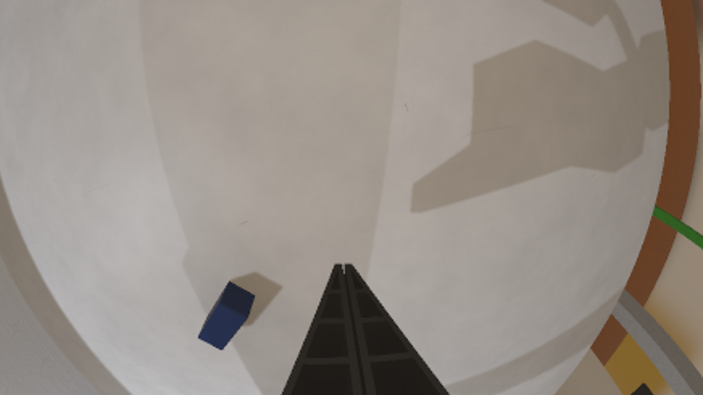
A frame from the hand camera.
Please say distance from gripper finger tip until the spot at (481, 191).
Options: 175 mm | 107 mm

107 mm

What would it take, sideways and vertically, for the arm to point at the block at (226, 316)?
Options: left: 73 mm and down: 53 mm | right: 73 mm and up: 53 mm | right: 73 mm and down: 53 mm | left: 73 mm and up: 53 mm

left: 73 mm and down: 53 mm

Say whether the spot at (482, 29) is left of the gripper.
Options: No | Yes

No

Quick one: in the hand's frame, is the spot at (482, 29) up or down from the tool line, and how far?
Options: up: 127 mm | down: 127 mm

up: 127 mm

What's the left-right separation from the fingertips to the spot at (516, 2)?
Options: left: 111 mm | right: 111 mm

right: 111 mm

